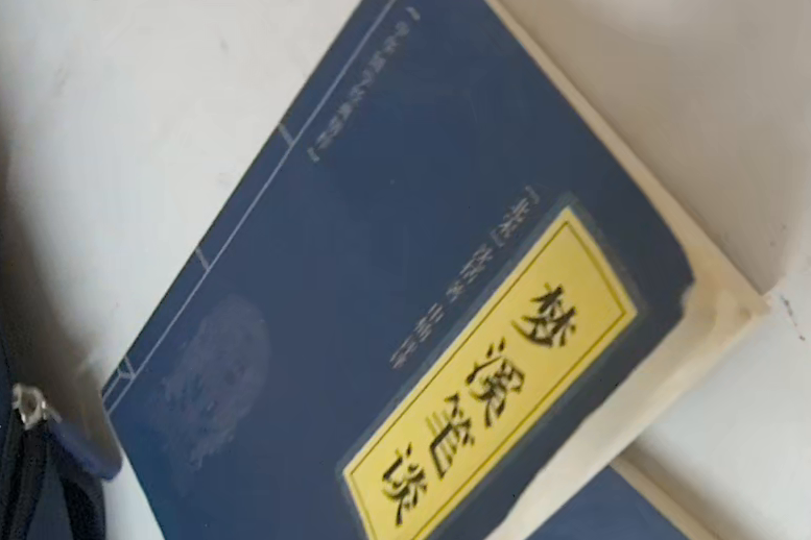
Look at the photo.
The yellow label at (554, 314) width?
A) 2.5 inches
B) 0.5 inches
C) 1.2 inches
D) 5.4 inches
C
